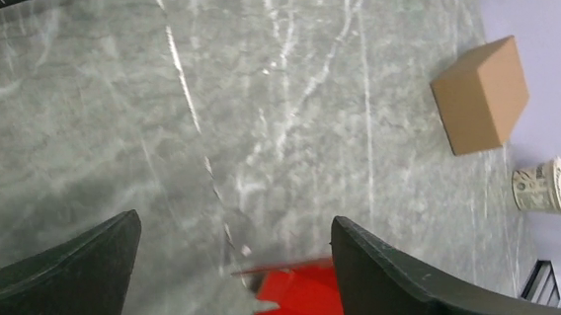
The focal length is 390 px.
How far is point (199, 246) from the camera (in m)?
0.212
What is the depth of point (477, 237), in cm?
47.6
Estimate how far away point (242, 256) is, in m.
0.231
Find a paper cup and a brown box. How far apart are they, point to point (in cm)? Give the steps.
Paper cup: pixel (538, 185), depth ≈ 56.6 cm
Brown box: pixel (481, 93), depth ≈ 40.9 cm
Gap across the image ≈ 20.8 cm
Depth gap = 56.6 − 40.9 = 15.7 cm
Straight-line distance = √(gap across the image² + depth gap²) = √(20.8² + 15.7²) = 26.1 cm
